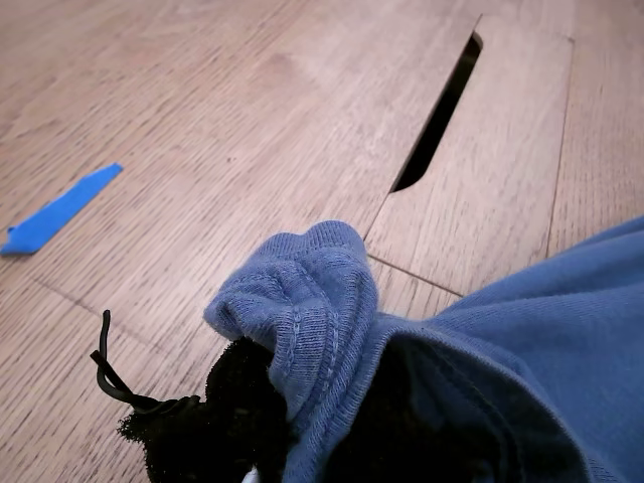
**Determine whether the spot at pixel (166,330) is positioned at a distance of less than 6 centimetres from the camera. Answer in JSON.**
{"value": false}

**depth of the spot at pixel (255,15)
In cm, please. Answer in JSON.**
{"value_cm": 28.2}

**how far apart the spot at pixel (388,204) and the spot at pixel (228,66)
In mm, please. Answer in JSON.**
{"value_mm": 153}

